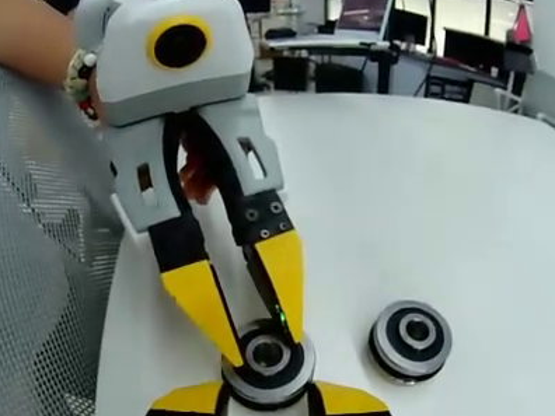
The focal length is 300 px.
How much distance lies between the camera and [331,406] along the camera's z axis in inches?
3.13

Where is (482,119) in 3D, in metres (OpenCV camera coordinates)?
(0.447, -0.205, 0.515)

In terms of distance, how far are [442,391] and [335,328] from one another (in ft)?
0.227

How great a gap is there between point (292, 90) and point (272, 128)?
9.145 ft

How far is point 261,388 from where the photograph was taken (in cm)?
10.6

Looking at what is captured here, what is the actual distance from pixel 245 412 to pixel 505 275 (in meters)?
0.202

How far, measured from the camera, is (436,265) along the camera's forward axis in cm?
18.3

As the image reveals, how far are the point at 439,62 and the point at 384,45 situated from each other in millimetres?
1565

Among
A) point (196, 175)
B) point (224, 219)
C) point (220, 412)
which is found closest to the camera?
point (220, 412)

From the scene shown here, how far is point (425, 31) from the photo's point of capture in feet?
6.285

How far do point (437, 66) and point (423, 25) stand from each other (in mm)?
717

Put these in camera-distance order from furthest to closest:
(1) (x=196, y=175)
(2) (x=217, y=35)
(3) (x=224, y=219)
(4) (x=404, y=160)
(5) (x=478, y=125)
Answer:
(5) (x=478, y=125)
(4) (x=404, y=160)
(3) (x=224, y=219)
(1) (x=196, y=175)
(2) (x=217, y=35)

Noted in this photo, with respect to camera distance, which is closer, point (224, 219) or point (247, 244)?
point (247, 244)

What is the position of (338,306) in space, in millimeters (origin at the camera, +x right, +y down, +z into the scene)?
(35, 55, 160)

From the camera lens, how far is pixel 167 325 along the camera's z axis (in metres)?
0.148

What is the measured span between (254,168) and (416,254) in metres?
0.132

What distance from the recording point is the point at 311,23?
3.687m

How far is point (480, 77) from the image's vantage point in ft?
5.020

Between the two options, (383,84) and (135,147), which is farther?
(383,84)

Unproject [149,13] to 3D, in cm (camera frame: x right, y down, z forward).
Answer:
(-4.9, -7.9, 9.1)

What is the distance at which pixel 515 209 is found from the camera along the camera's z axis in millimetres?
243

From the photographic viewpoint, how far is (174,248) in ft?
0.383

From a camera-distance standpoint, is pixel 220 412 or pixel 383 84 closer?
pixel 220 412
